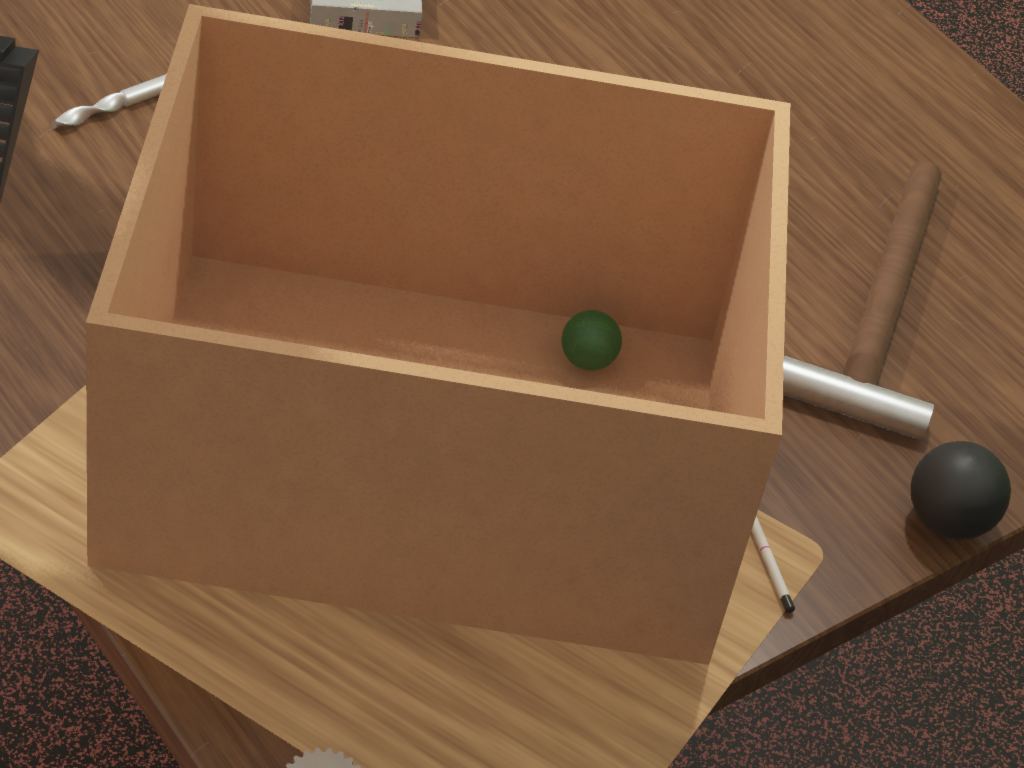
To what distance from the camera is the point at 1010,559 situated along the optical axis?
2547mm

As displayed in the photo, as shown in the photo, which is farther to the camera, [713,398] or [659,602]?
[713,398]

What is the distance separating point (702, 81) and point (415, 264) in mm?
362

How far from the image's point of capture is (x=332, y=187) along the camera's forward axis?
1.614 metres

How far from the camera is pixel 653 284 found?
5.412 ft

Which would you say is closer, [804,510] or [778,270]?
[778,270]

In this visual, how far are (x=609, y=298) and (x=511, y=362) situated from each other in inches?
3.40

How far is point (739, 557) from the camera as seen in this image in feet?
4.615

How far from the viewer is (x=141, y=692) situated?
142.7 cm

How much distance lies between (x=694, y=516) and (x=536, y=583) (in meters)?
0.119

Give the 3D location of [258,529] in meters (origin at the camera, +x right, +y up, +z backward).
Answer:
(-0.156, -0.090, -1.433)

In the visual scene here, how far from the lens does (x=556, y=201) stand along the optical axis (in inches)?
63.10

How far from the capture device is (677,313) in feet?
5.471

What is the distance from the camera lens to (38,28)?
6.011 feet

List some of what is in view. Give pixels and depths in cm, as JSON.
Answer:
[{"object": "pen", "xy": [772, 567], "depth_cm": 153.9}]

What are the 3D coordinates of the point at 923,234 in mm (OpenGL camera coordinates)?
(314, 114, -1778)

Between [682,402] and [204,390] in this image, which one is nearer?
[204,390]

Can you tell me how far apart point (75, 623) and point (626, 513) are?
1.079m
